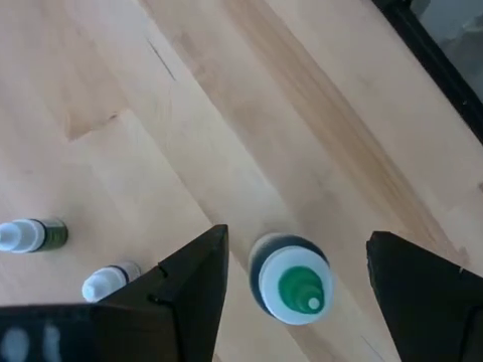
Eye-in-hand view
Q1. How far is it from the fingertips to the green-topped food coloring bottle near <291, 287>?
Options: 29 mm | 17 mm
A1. 17 mm

